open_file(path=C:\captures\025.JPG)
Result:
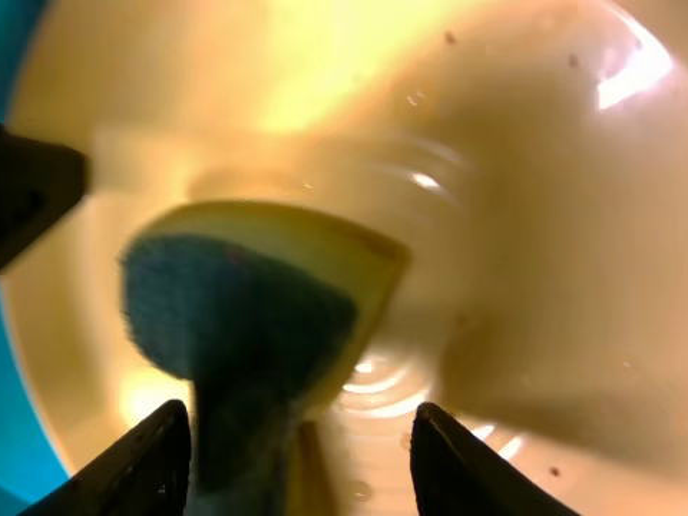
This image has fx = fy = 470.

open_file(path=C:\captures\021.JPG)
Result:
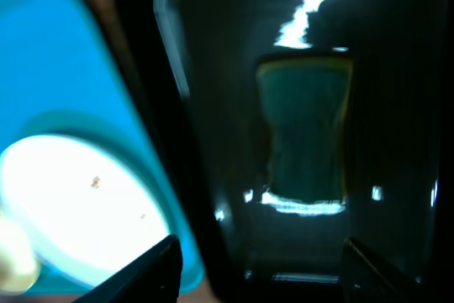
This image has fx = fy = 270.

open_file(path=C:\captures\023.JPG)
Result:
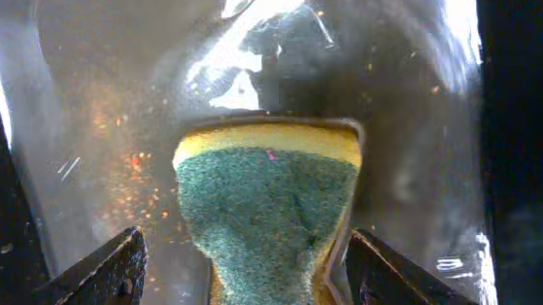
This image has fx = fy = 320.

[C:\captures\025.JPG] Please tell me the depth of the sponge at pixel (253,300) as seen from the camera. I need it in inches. 3.8 inches
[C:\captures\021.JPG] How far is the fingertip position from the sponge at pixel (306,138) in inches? 4.8 inches
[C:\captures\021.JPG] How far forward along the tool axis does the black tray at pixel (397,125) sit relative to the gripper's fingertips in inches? 4.0 inches
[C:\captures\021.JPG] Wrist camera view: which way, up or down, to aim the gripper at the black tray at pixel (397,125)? Up
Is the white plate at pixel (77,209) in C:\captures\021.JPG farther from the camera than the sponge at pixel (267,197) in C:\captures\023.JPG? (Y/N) Y
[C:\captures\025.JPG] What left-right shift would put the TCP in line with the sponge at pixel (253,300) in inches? Left by 0.4 inches
